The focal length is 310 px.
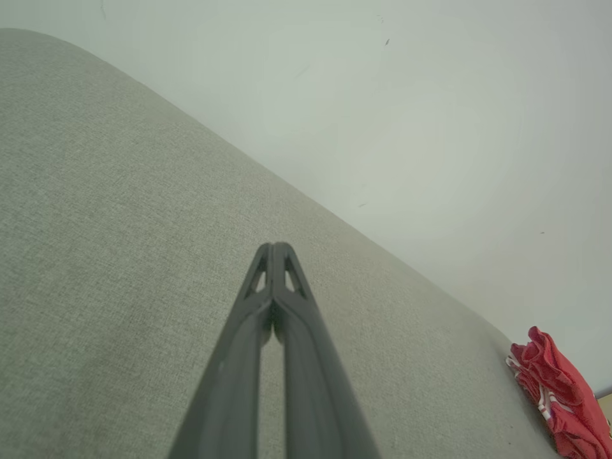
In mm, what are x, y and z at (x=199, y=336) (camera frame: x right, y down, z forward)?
(-68, 68, 187)

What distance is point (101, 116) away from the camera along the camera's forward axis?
10.69 inches

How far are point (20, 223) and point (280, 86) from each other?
46.0cm

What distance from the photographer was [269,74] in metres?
0.52

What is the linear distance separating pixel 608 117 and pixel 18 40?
35.50 inches

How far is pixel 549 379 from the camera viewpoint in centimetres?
45.3

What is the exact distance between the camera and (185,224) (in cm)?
24.2

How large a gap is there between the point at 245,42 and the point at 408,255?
54.8 cm

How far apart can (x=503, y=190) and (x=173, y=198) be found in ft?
2.14

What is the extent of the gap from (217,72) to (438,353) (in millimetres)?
530

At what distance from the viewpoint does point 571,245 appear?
74.2 cm

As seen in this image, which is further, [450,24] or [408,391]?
[450,24]

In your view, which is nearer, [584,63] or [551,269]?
[584,63]

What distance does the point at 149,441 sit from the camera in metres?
0.14

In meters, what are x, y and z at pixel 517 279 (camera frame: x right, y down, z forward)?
(0.513, 0.122, 0.789)

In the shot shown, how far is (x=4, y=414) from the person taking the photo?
108 millimetres

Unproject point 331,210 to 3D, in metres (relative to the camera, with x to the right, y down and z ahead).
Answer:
(0.053, -0.041, 0.662)

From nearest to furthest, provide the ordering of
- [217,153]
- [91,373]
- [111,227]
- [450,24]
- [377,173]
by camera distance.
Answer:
[91,373] < [111,227] < [217,153] < [450,24] < [377,173]

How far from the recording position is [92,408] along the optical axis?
0.425 ft

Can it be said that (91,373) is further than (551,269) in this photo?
No

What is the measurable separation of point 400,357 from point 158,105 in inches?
15.92

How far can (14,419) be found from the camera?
0.359 ft

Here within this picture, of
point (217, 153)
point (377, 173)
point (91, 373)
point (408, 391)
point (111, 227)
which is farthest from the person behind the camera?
point (377, 173)
